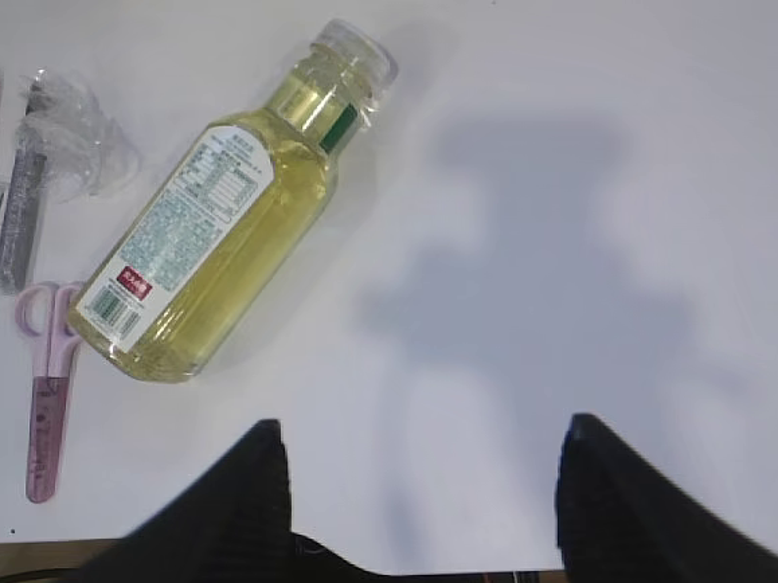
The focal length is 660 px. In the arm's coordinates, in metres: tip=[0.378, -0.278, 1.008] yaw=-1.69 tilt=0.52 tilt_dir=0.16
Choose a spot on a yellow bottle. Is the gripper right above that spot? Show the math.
Yellow bottle: pixel (186, 272)
Spot straight below the gripper: (481, 375)
Gap right in the picture ≈ -0.136 m
Gap up in the picture ≈ 0.053 m
Picture right, in the arm's axes = (cos(yaw), sin(yaw)) = (cos(-1.69), sin(-1.69)) = (-0.119, -0.993)
Picture up, in the arm's axes = (-sin(yaw), cos(yaw)) = (0.993, -0.119)
Move = gap right * picture right + gap up * picture up = -0.136 * (-0.119, -0.993) + 0.053 * (0.993, -0.119) = (0.069, 0.129) m
New position = tip + move = (0.378, -0.278) + (0.069, 0.129) = (0.447, -0.149) m
Distance to move = sqrt(0.069^2 + 0.129^2) = 0.146 m
Lined up (within 0.02 m)? 0.146 >= 0.02, so no
